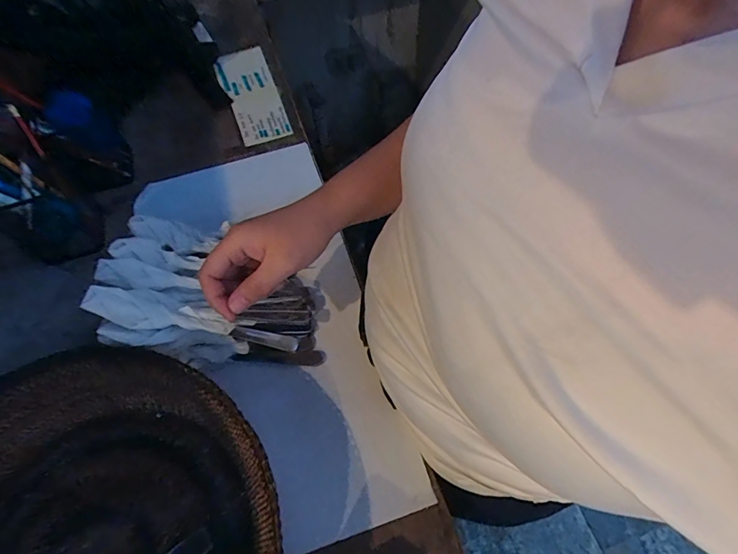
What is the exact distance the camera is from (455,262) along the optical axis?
0.198m

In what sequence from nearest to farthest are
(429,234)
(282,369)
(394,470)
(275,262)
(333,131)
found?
(429,234), (275,262), (394,470), (282,369), (333,131)

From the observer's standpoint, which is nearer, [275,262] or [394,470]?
[275,262]

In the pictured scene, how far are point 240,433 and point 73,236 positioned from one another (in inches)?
12.54

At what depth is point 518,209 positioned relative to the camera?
169 millimetres

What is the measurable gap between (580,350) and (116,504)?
1.245 ft

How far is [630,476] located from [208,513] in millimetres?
317

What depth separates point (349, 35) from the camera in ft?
3.724

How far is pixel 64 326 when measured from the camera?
435 mm

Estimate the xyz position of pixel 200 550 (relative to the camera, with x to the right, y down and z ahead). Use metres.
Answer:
(-0.129, 0.209, 0.314)

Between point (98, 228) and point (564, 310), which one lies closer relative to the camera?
point (564, 310)

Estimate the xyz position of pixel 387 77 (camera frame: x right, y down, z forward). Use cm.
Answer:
(6.1, -65.3, 134.4)

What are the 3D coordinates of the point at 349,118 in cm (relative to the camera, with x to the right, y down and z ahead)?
(-6.4, -51.0, 132.2)

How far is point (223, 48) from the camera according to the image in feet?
2.100

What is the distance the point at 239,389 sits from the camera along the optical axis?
1.303 ft

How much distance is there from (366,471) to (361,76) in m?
1.200

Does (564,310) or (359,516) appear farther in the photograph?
(359,516)

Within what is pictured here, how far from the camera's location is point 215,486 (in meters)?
0.345

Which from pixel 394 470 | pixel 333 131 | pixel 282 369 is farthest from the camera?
pixel 333 131

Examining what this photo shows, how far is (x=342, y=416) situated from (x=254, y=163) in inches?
13.54

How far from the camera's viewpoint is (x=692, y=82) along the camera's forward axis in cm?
12.0

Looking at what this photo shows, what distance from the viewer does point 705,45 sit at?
11.8 centimetres

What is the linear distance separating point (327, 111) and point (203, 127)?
2.423ft
